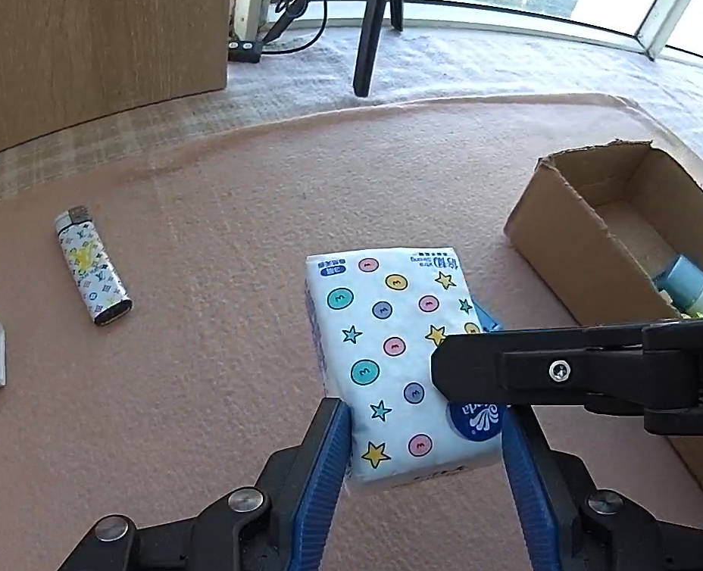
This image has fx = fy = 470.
Depth of point (x=214, y=541) from the viewer, in m? A rough figure will do. Just the number. 0.07
Depth of point (x=451, y=93) from the viewer, in m? A rough figure will do. Just the number. 0.42
Depth of point (x=403, y=520) from the viewer, in m? A rough figure will do. Just the number. 0.18
Depth of point (x=438, y=397) from the viewer, in m? A rough figure will do. Just the number. 0.13
Depth of point (x=51, y=332) from the viewer, in m? A rough figure will do. Just the number. 0.21
Depth of point (x=667, y=47) from the viewer, in m? A rough figure will do. Just the number. 0.90
